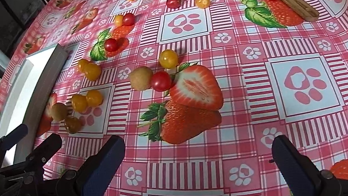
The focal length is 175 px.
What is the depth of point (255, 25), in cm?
20.6
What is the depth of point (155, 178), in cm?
13.8
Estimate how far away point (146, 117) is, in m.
0.17
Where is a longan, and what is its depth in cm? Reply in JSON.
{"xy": [140, 78], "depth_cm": 17.4}
